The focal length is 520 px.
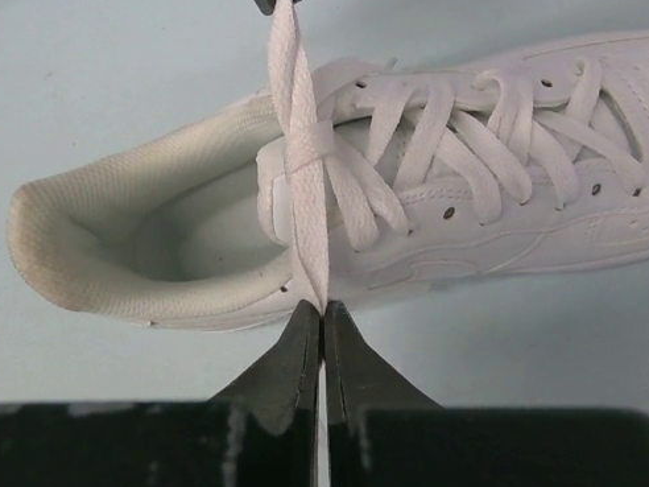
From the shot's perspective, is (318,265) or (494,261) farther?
(494,261)

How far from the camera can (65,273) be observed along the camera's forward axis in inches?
6.35

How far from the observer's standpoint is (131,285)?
0.174 metres

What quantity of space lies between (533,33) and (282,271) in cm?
17.9

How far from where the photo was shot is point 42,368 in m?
0.281

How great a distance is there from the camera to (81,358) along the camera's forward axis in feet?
0.907

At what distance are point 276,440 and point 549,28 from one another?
0.848ft

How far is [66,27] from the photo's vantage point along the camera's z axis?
1.033 ft

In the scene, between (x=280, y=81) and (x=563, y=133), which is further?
(x=563, y=133)

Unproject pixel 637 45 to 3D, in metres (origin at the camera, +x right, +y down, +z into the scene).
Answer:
(0.113, -0.071, 0.185)

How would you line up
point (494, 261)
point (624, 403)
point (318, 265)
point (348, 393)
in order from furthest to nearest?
point (624, 403)
point (494, 261)
point (318, 265)
point (348, 393)

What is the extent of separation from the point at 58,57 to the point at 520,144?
28.3cm

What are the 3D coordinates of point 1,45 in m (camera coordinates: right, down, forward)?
(-0.204, -0.125, 0.325)

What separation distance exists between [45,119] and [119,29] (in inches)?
2.73

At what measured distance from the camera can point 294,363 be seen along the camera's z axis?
0.317ft

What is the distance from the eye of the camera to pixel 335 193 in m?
0.135

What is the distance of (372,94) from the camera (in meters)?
0.151

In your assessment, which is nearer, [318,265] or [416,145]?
[318,265]

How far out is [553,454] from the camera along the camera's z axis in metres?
0.032

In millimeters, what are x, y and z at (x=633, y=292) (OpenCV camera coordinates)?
(132, 21, 218)

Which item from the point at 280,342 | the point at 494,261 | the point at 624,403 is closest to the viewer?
the point at 280,342

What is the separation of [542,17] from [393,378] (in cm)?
22.3

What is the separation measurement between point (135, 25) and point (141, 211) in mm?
156
